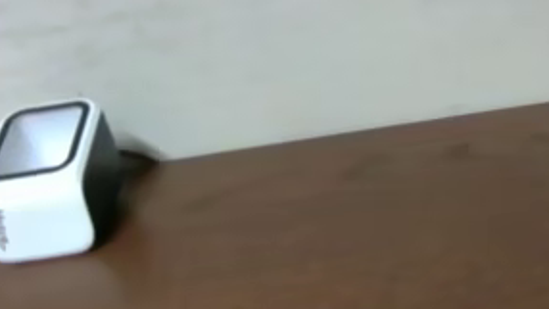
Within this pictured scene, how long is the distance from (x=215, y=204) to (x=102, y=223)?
8.8cm

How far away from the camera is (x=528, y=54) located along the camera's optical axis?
55.1cm

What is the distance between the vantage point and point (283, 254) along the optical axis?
0.44 m

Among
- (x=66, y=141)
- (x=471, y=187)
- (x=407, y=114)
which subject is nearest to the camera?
(x=471, y=187)

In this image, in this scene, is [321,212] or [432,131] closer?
[321,212]

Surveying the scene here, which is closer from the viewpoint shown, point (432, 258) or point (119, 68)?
point (432, 258)

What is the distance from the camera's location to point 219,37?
0.58 metres

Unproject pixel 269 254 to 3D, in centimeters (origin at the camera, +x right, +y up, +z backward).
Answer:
(-0.2, -7.1, -44.4)

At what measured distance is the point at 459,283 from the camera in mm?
365

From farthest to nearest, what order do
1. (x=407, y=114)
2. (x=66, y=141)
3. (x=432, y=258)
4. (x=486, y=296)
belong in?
(x=407, y=114) > (x=66, y=141) > (x=432, y=258) > (x=486, y=296)

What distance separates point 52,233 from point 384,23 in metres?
0.32

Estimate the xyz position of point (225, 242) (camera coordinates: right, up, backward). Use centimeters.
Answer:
(-3.4, -6.6, -47.5)

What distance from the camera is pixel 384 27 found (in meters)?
0.56

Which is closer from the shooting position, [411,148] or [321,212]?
[321,212]

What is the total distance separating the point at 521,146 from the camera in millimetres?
504

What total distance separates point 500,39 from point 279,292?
315mm

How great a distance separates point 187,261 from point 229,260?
1.26 inches

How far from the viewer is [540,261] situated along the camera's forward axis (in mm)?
362

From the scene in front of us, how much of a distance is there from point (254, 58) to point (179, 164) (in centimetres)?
12.6

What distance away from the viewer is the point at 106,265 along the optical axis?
0.48 m

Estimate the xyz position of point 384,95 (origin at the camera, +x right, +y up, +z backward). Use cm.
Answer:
(10.4, 5.6, -58.3)

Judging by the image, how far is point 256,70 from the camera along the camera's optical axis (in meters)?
0.59

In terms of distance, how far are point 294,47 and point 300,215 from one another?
169mm
